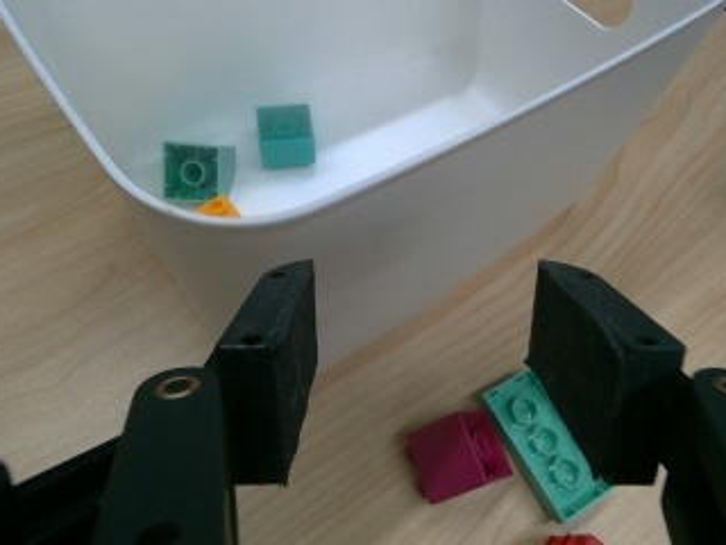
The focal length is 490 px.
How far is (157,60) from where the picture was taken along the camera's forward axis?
25.1 centimetres

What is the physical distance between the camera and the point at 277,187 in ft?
0.965

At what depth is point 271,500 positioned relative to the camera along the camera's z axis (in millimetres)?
216

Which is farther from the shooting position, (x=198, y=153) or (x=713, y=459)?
(x=198, y=153)

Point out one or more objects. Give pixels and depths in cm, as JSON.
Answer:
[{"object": "bin wall", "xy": [407, 214], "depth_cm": 14.6}, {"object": "magenta brick", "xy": [457, 450], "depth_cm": 20.6}]

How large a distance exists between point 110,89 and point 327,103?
0.132 m

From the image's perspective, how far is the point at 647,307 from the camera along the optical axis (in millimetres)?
279

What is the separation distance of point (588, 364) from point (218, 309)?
0.111 m

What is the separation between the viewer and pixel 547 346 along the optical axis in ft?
0.315

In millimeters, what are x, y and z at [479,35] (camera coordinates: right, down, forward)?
(79, -159, 328)

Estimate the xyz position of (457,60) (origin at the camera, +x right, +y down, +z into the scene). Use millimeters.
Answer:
(67, -150, 346)

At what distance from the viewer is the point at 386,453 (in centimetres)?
22.9

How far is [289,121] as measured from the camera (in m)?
0.290

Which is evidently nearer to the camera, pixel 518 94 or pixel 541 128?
pixel 541 128

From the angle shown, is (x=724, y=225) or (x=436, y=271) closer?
(x=436, y=271)

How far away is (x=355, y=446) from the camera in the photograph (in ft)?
0.754

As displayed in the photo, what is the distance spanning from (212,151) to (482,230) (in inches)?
5.91

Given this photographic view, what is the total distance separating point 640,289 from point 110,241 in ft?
0.996
